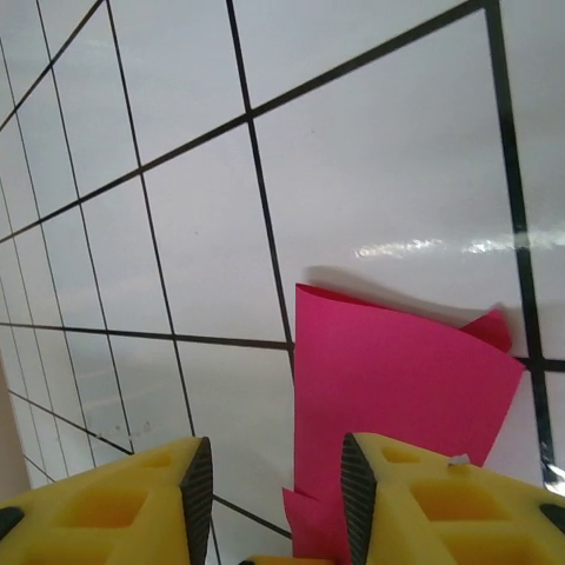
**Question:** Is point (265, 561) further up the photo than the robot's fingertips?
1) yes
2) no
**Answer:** 2)

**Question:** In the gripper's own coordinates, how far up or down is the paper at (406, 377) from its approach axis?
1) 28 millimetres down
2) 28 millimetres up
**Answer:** 1)

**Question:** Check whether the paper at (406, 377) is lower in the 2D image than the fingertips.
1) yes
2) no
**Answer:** 2)

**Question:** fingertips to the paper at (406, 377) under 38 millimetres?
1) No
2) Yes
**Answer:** 1)

